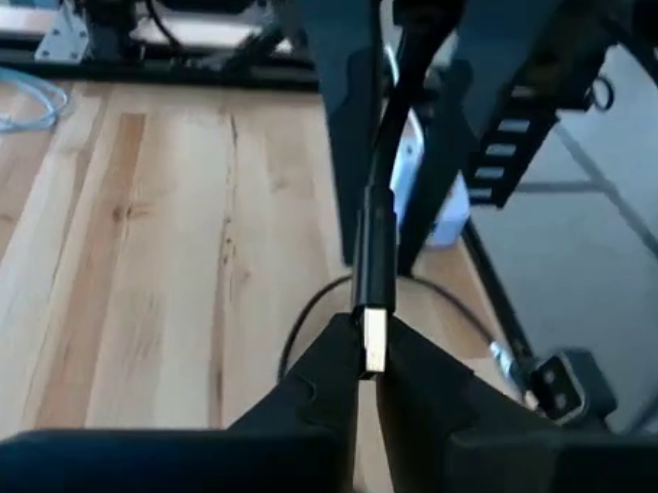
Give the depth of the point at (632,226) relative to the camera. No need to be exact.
1.82 m
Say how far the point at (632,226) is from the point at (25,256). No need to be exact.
2.03 m
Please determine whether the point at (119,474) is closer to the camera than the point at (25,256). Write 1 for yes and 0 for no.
1
